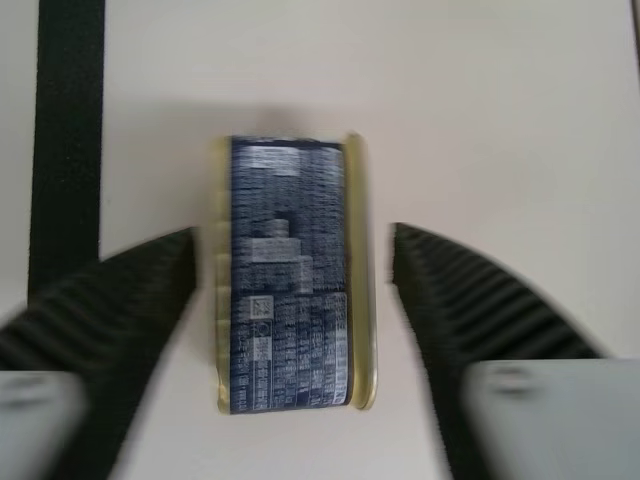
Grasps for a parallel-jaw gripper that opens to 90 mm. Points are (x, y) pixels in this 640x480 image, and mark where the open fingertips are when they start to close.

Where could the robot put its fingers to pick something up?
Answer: [[183, 272], [373, 265]]

